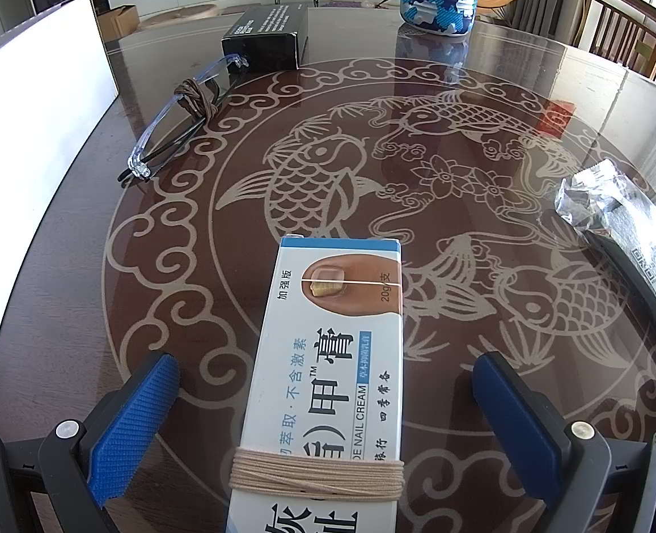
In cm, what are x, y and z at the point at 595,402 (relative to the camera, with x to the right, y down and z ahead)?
(11.0, 5.7, 10.4)

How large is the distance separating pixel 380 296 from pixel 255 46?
22.1 cm

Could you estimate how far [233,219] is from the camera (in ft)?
0.508

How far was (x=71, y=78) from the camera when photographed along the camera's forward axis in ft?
0.549

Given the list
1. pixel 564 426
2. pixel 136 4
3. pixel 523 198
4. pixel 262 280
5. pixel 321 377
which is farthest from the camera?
pixel 136 4

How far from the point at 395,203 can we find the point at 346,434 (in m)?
0.111

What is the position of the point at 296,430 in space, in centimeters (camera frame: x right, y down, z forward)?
(-0.8, 4.2, 8.3)

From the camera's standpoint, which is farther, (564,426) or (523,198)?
(523,198)

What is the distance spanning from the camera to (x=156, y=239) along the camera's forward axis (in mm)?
148

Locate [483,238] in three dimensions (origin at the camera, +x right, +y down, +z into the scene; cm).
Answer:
(7.2, -1.3, 15.1)

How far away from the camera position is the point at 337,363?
3.67 inches

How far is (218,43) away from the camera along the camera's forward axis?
29.1 centimetres

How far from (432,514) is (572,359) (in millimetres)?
84

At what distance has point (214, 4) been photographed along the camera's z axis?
1.992 meters

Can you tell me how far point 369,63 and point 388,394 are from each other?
0.860ft

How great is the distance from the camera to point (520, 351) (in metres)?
0.119

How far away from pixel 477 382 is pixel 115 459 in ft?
0.364

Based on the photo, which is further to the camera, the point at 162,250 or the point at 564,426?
the point at 162,250

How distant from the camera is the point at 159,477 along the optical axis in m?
0.093

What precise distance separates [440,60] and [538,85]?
0.102 meters

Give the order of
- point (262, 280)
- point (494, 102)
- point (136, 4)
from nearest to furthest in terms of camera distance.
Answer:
point (262, 280) < point (494, 102) < point (136, 4)

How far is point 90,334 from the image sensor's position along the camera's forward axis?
0.121m
